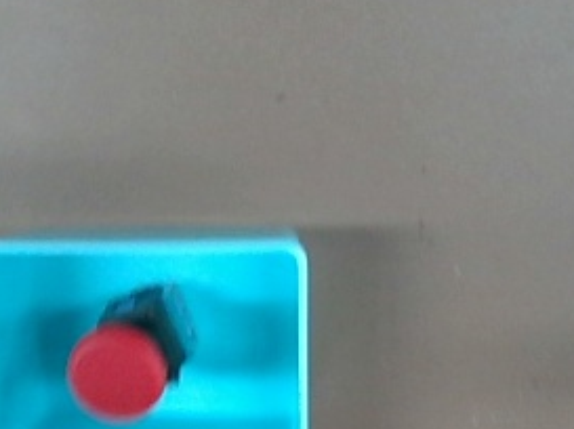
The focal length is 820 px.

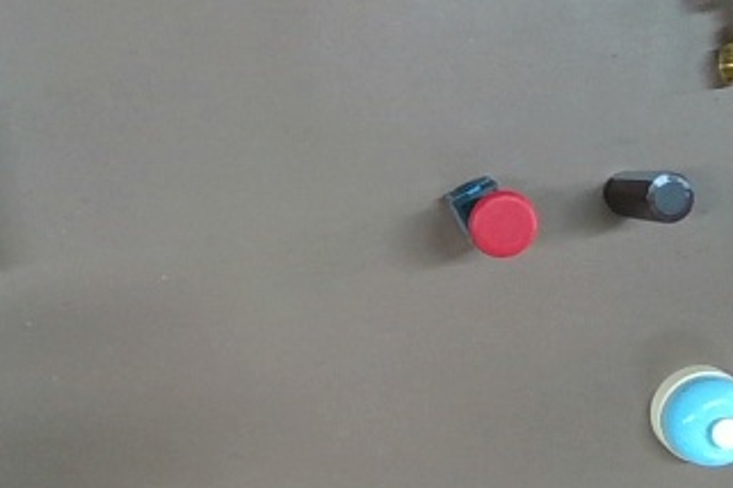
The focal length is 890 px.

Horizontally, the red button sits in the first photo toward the left.
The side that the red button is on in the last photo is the right.
